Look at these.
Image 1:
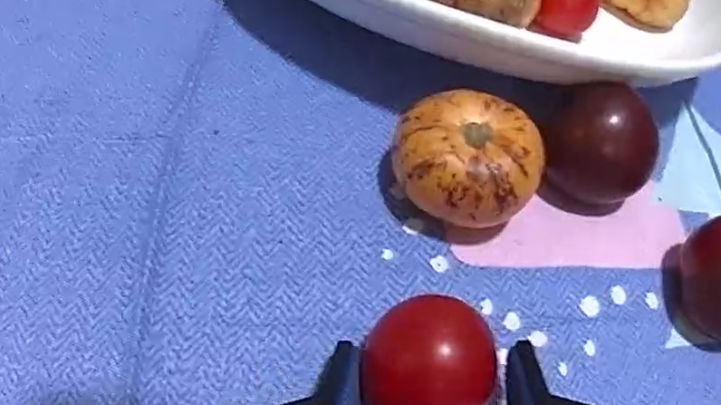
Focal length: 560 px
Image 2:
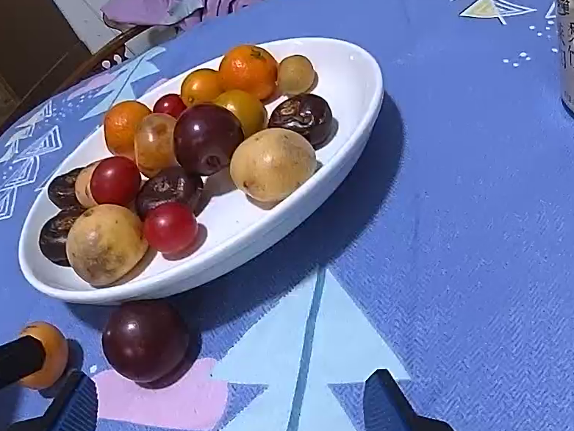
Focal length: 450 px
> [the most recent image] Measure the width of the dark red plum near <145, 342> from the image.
1.6in
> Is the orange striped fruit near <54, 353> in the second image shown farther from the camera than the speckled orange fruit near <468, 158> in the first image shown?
yes
